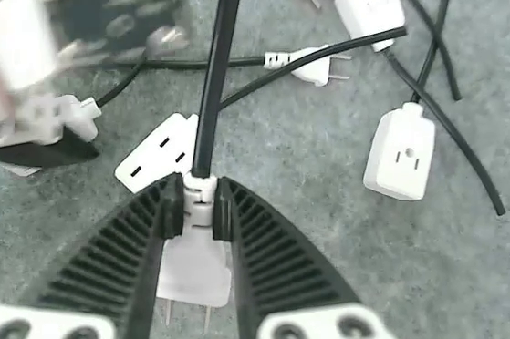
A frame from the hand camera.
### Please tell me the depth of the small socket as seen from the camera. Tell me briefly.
The camera is 23.9cm from the small socket.

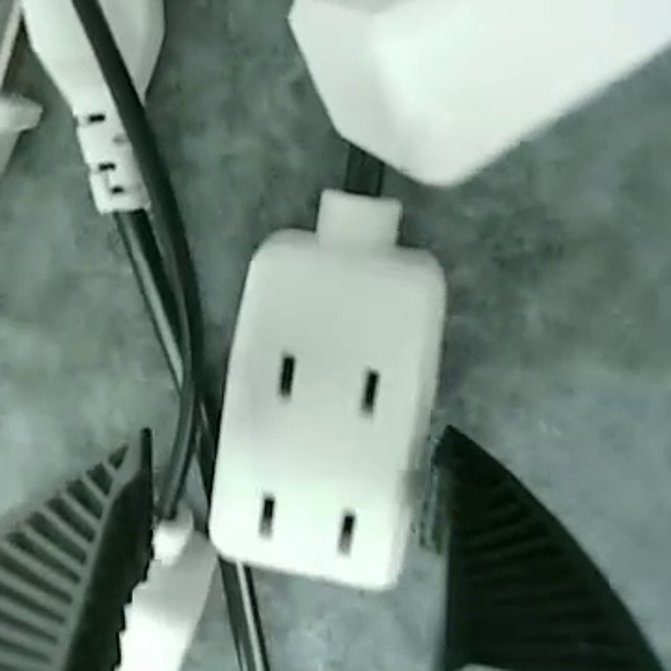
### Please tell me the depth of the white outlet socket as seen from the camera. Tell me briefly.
The camera is 11.9cm from the white outlet socket.

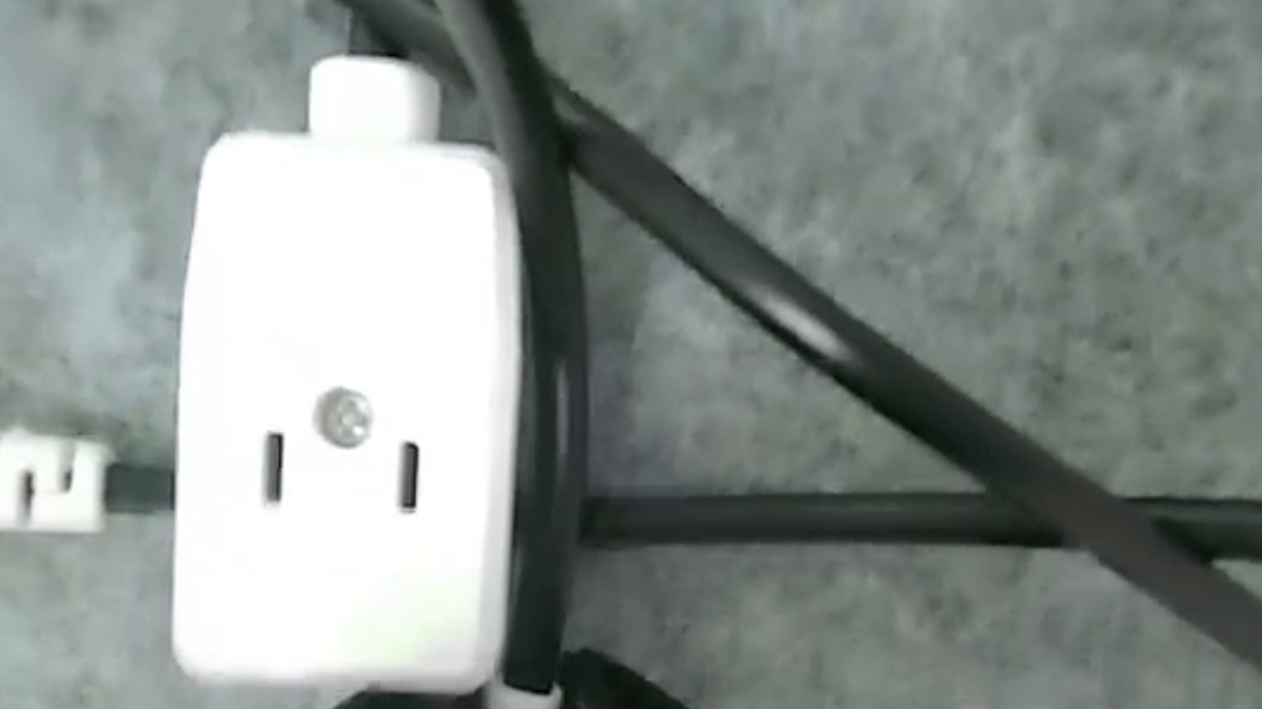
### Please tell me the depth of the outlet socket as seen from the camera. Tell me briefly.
The camera is 9.6cm from the outlet socket.

